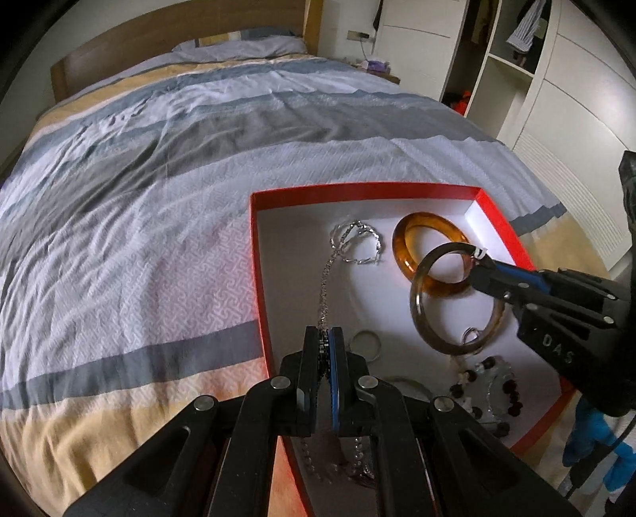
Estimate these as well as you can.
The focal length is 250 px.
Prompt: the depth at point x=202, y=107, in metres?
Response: I'd estimate 0.348 metres.

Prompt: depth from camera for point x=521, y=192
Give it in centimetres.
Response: Roughly 26.7 centimetres from the viewpoint.

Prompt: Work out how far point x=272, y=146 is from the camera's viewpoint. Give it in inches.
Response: About 9.8 inches from the camera.

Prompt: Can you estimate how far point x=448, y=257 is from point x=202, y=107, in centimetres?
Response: Roughly 47.9 centimetres.

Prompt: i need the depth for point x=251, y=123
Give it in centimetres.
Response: Point x=251, y=123 sits about 29.1 centimetres away.

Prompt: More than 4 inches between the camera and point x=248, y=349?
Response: yes

